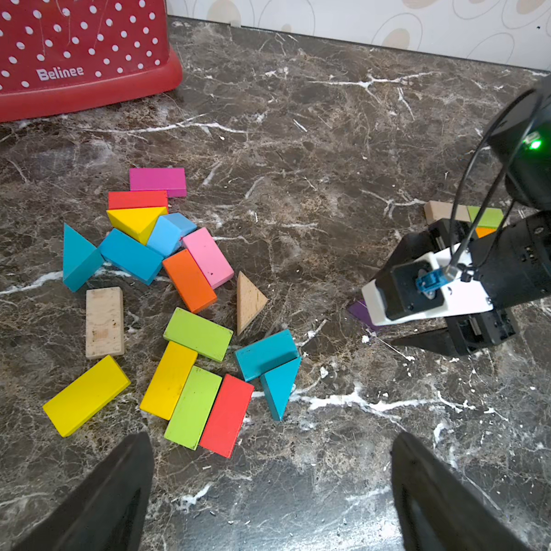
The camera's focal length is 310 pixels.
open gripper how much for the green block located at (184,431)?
2.9cm

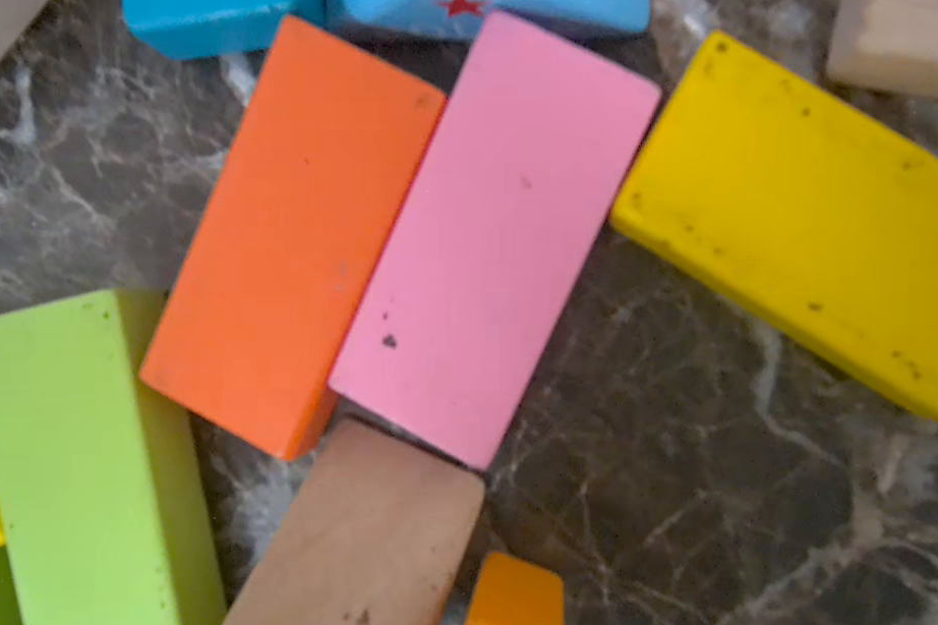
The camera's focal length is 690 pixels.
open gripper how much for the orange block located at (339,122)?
2.8cm

